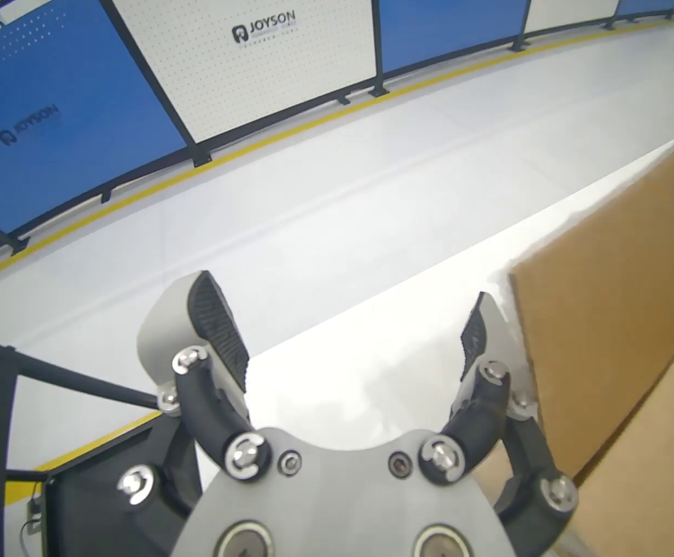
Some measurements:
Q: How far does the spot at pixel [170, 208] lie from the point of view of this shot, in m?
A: 1.682 metres
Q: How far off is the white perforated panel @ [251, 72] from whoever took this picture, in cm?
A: 165.4 centimetres
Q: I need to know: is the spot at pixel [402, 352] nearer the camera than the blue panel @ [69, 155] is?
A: yes
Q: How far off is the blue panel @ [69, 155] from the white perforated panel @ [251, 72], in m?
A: 1.266 metres
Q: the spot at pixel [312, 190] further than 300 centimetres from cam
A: no
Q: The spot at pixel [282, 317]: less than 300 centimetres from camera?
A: yes
